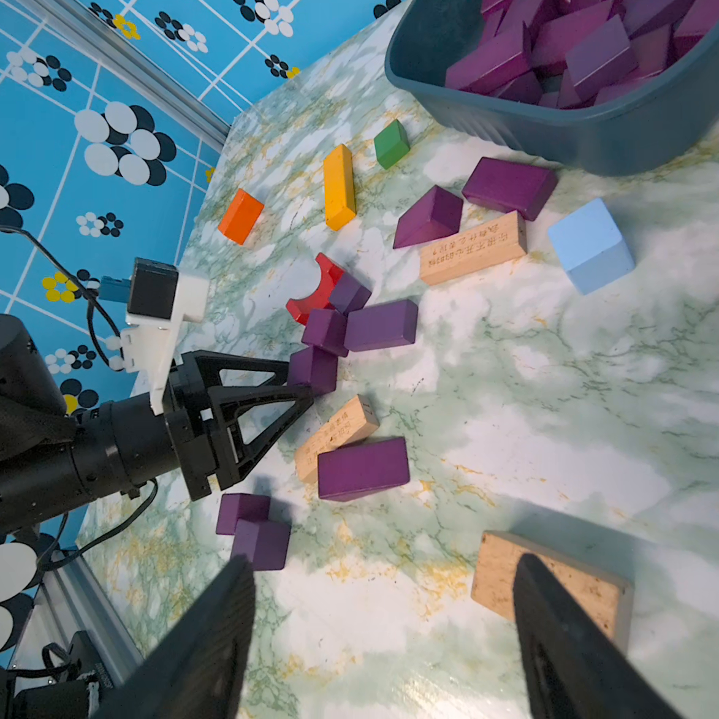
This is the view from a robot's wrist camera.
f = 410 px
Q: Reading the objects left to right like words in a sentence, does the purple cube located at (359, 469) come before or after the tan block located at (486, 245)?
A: before
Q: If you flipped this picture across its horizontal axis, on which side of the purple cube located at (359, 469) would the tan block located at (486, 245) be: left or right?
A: right
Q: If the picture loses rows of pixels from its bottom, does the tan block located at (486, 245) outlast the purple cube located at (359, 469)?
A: yes
